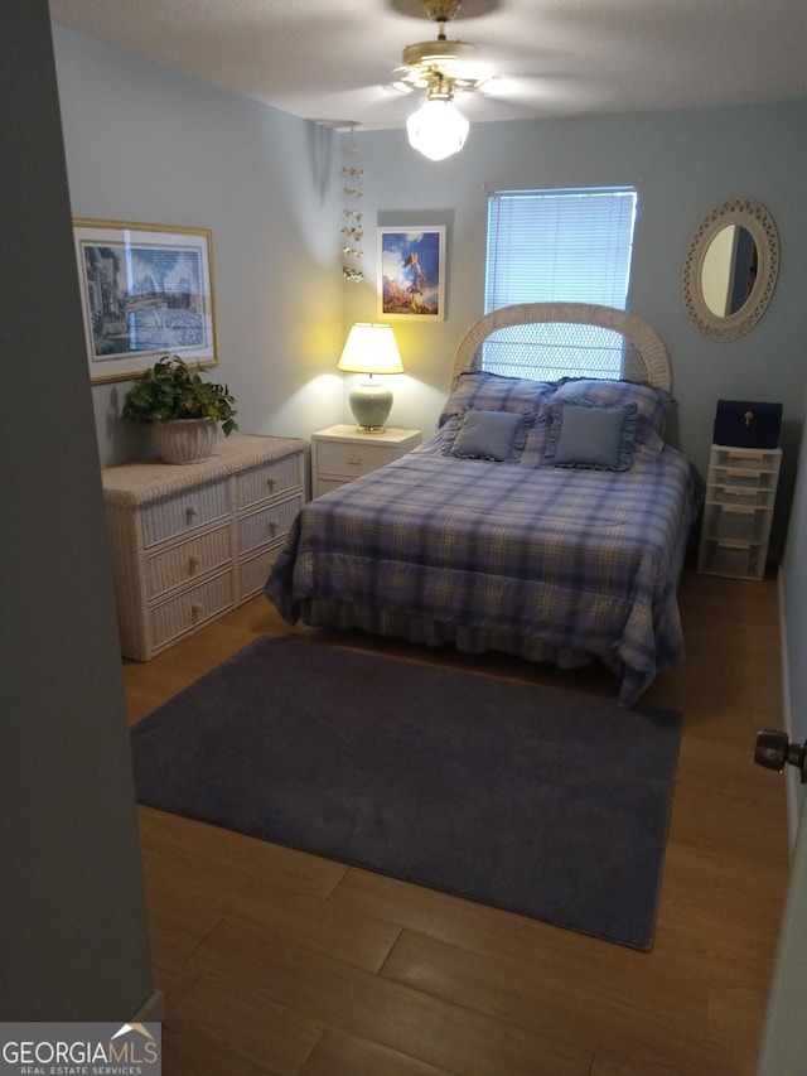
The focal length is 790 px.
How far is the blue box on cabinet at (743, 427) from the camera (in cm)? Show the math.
Edge pixels: (713, 424), (781, 424)
True size ≈ 34.4 cm
Size in the image = 781 − 713 = 68 px
Distance = focal length × true size / size in the image = 790 × 34.4 / 68 = 399.6 cm
